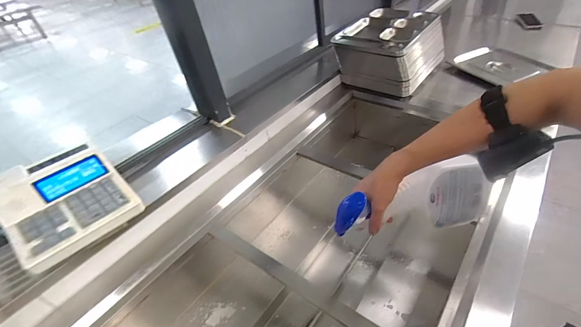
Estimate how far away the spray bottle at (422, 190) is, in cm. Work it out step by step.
Opposite edges: (334, 227), (490, 182)
True size ≈ 27.6 cm
Size in pixels = √((490 − 334)² + (227 − 182)²) = 162 px
Focal length ≈ 300 px
Distance = focal length × true size ÷ size in pixels = 300 × 27.6 ÷ 162 = 51.1 cm
